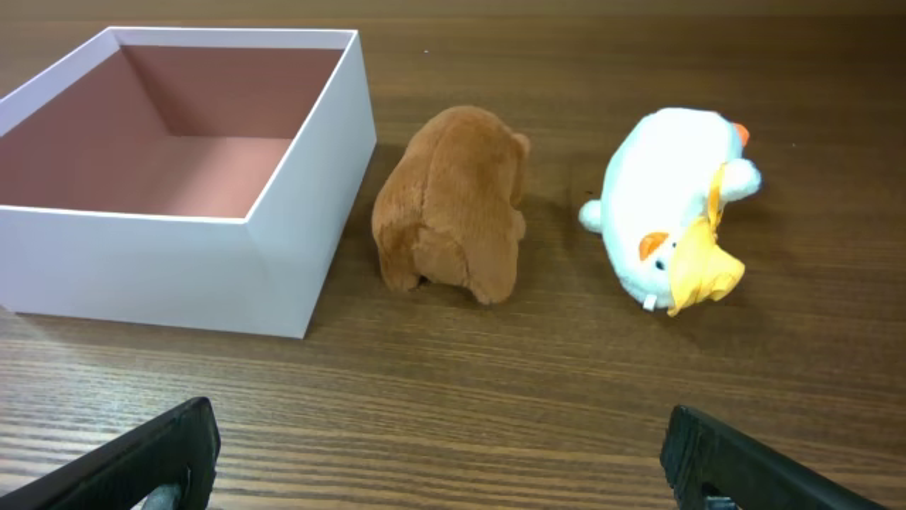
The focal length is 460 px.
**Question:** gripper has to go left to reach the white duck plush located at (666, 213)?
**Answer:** no

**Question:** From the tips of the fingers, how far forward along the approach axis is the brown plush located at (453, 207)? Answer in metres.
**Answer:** That'd be 0.143 m.

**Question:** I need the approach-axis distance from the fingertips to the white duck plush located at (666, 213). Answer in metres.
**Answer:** 0.159 m or so.

